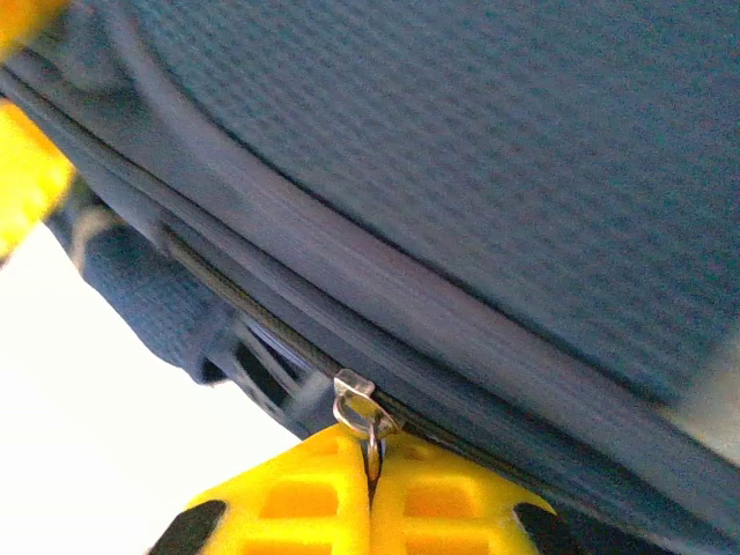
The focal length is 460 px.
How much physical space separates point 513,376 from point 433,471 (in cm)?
2.1

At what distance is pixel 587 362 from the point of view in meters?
0.065

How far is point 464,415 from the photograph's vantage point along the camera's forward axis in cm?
7.6

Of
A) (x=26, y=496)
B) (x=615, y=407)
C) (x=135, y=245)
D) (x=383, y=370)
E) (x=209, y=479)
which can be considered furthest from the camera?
(x=26, y=496)

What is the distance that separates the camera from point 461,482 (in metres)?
0.071

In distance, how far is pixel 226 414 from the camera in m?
0.188

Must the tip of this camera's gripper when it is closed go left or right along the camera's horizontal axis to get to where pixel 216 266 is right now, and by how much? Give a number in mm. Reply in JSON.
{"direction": "left", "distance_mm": 34}

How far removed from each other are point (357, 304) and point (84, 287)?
0.209 m

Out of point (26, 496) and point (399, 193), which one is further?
point (26, 496)

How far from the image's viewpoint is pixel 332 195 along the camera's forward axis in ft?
0.249

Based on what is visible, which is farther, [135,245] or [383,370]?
[135,245]

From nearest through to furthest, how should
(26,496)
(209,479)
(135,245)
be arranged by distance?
(135,245)
(209,479)
(26,496)

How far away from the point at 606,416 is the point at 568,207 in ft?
0.100

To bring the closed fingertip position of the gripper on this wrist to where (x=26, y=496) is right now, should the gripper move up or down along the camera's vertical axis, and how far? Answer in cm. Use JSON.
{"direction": "down", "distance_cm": 7.4}

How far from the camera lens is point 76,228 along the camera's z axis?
0.159 metres

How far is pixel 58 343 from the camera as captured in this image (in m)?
0.234

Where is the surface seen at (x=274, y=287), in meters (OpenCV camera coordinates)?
(-0.018, 0.001, 0.088)

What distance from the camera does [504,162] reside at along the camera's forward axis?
0.231ft

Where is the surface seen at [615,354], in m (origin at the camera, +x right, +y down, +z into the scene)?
(0.034, 0.010, 0.063)

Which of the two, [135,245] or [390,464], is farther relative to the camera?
[135,245]

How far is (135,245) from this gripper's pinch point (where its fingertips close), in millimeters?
105

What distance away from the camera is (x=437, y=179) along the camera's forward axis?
0.072m

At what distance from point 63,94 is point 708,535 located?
0.512 feet

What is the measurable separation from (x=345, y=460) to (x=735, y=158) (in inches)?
2.93

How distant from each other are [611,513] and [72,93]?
0.143 metres

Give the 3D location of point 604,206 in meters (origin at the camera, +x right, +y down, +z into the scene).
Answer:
(0.035, -0.011, 0.067)

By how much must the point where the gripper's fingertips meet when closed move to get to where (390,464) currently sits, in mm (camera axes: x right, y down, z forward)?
(3, -6, -18)
